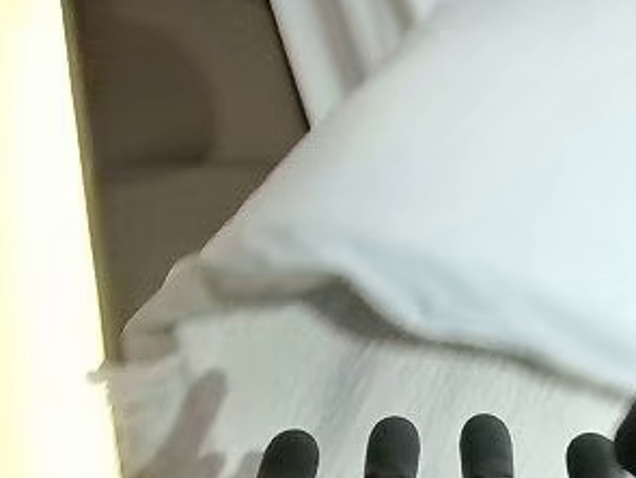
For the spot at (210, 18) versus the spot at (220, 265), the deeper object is the spot at (210, 18).
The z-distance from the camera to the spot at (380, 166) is 14.8 in.
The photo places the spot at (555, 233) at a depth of 13.7 in.
